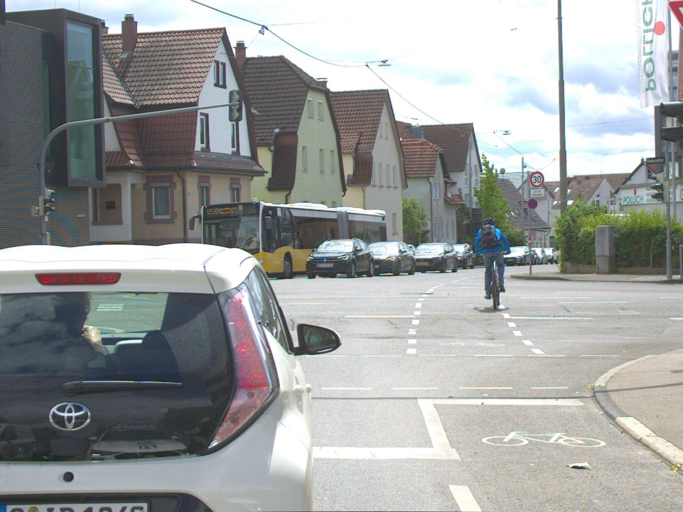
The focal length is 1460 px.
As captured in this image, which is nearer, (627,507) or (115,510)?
(115,510)

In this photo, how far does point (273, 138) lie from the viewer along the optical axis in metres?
75.3

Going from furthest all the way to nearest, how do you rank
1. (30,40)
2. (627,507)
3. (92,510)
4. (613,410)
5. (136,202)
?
1. (136,202)
2. (30,40)
3. (613,410)
4. (627,507)
5. (92,510)

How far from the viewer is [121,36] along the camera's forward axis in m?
66.8

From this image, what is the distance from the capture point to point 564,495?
342 inches

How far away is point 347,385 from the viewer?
14718 mm

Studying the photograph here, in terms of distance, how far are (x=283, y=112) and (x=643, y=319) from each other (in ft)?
169

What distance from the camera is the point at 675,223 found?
46.3 meters

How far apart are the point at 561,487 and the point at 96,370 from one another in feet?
13.9

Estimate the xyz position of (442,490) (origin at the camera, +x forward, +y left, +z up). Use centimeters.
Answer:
(871, -60, -139)

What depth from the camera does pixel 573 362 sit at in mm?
17509

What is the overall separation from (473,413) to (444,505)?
4.47 m

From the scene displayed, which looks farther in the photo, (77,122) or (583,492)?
(77,122)

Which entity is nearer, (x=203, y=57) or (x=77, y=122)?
(x=77, y=122)

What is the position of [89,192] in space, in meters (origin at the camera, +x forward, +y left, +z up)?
(53.29, 9.18, 2.31)

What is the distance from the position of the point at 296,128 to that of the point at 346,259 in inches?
903

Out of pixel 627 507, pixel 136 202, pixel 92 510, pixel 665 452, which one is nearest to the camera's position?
pixel 92 510

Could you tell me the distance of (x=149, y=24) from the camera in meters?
66.1

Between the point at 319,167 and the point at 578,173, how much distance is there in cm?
2272

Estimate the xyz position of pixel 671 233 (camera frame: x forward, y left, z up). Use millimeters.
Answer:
(46251, -10462, 718)

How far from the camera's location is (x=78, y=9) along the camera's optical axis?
51.4 m

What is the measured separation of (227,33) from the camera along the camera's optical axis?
2580 inches

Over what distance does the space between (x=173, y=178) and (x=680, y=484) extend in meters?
54.3
